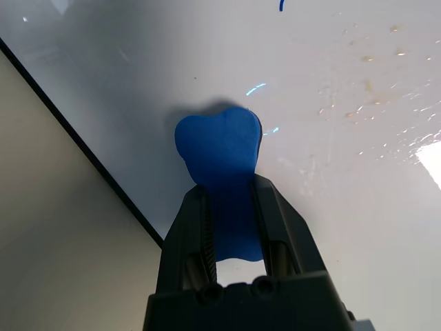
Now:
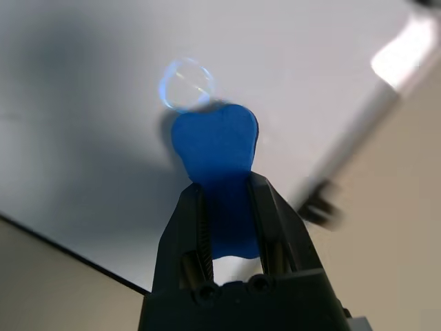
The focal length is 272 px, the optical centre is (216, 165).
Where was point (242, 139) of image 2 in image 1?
moved
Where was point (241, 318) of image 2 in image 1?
on the gripper
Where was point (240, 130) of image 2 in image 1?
moved
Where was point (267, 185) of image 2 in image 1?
on the gripper
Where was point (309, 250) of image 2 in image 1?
on the gripper
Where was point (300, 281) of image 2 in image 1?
on the gripper
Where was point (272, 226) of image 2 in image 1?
on the gripper
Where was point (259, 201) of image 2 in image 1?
on the gripper
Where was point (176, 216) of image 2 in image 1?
on the gripper
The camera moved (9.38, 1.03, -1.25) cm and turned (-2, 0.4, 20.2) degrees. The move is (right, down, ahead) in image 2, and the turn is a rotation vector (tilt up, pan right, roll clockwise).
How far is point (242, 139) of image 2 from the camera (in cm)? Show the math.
Match in image 1: it moved, so can't triangulate
Depth by eye ≈ 12.6 cm
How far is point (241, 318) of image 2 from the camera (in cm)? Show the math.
Match in image 1: it moves with the camera, so can't triangulate
Depth by eye ≈ 6.3 cm
